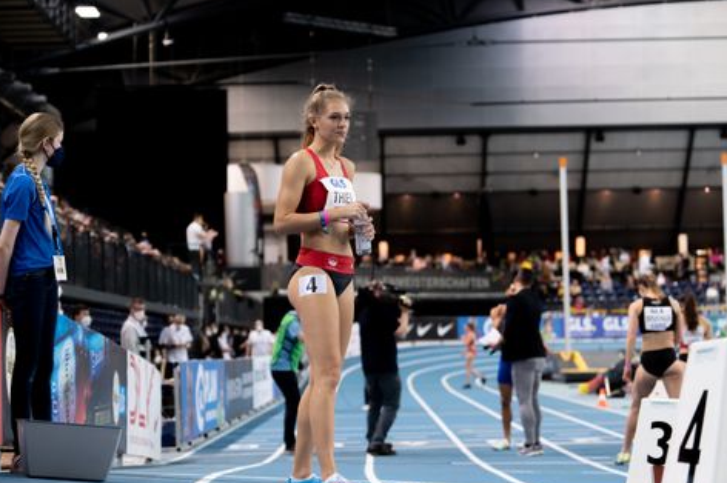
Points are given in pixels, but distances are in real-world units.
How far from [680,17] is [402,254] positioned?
669 inches

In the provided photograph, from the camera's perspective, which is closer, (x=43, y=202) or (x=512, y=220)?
(x=43, y=202)

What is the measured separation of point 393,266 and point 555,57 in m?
10.5

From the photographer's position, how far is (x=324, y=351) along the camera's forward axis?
584 centimetres

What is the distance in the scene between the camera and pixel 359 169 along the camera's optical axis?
175ft

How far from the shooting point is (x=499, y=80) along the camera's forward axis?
5438 cm

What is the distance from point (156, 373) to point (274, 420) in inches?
354

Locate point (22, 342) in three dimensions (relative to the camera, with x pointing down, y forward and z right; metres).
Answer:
(0.45, 6.13, -1.53)

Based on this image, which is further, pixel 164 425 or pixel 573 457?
pixel 164 425

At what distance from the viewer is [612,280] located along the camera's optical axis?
5614 cm

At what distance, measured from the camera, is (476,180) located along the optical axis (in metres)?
60.1

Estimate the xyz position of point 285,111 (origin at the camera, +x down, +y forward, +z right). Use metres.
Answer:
(-5.14, 54.11, -3.07)

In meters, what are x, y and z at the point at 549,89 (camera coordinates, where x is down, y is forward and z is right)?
(-6.01, 54.22, 7.35)

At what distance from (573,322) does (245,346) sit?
21.1 metres

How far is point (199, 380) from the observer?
58.0ft

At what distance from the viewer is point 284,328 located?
15.1 m

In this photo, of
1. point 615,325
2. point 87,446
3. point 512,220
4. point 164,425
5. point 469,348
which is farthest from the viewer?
point 512,220

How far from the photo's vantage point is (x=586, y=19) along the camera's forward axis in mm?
53823

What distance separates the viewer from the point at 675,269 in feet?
190

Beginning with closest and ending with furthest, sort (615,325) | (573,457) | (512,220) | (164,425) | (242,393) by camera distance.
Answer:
(573,457)
(164,425)
(242,393)
(615,325)
(512,220)

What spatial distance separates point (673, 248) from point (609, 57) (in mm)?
12636

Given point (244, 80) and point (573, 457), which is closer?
point (573, 457)

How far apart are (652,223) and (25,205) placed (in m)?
57.9
